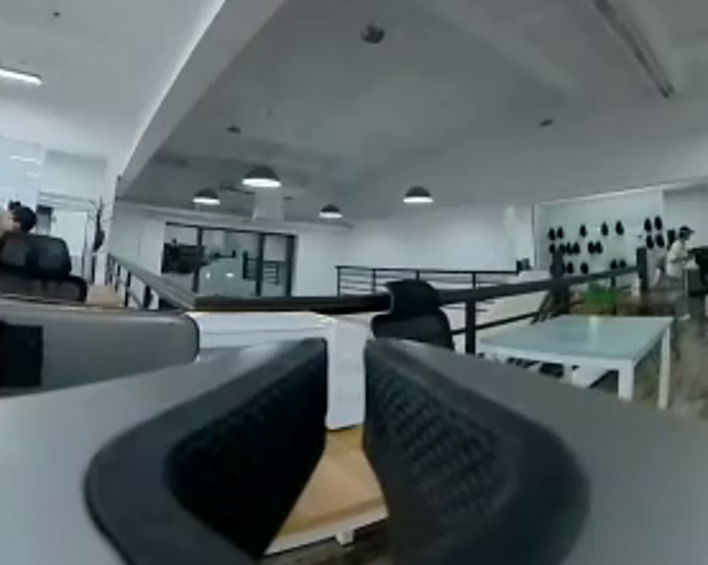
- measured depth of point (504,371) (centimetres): 9
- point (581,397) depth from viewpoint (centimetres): 8
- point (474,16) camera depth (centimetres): 246
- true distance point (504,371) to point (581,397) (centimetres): 2
